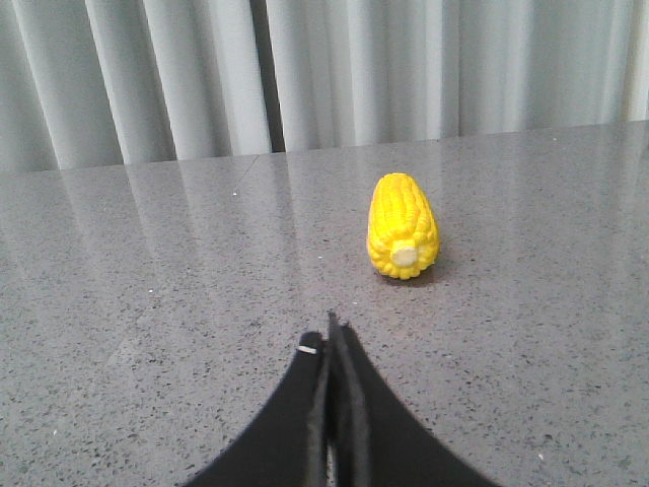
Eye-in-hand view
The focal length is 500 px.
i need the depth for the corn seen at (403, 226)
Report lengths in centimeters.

The distance from the camera to the corn seen at (403, 226) is 33.6 cm.

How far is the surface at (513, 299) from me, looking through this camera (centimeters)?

The estimated depth of the surface at (513, 299) from the camera is 31.8 cm.

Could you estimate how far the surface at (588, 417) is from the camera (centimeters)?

The distance from the camera to the surface at (588, 417) is 22.4 cm.

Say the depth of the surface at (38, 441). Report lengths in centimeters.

The z-distance from the camera to the surface at (38, 441) is 24.4 cm.

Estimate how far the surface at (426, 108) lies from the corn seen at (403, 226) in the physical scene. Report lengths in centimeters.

The Euclidean distance from the corn seen at (403, 226) to the surface at (426, 108) measures 45.0 cm.

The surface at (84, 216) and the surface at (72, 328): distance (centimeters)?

The estimated distance from the surface at (72, 328) to the surface at (84, 216) is 25.6 cm.

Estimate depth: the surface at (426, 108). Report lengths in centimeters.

Relative to the camera, the surface at (426, 108) sits at a depth of 73.7 cm.

